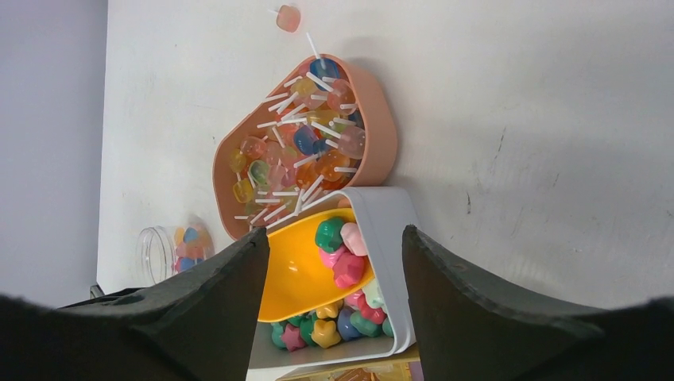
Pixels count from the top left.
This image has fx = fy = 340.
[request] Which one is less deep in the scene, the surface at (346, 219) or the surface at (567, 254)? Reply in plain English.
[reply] The surface at (567, 254).
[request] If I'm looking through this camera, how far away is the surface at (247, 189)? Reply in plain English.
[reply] About 339mm.
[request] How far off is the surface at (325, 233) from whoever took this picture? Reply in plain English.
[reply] Maybe 229mm.
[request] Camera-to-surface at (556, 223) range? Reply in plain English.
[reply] Around 182mm.
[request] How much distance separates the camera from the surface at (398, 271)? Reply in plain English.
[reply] Maybe 189mm.
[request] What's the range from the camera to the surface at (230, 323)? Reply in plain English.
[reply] It's 93mm away.
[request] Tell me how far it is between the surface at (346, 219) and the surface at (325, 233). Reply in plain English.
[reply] Around 17mm, point to point.
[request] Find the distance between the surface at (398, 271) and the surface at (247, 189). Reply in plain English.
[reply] Close to 199mm.
